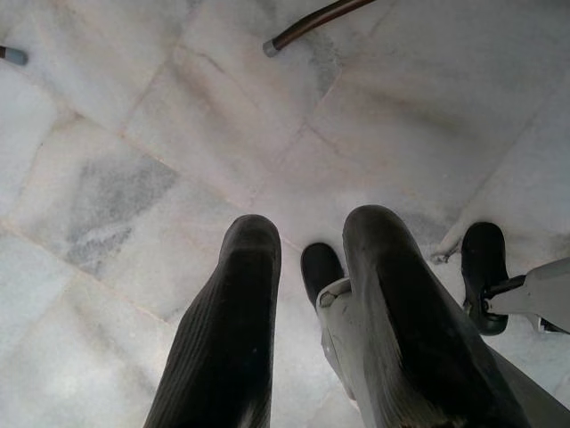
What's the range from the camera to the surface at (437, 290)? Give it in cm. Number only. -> 7.0
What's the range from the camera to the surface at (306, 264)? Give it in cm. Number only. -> 63.1
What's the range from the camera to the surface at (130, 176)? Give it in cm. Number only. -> 66.5
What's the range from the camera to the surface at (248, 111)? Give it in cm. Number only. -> 66.9
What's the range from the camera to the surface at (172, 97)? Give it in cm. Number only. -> 66.8
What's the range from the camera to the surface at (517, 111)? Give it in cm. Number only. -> 65.7
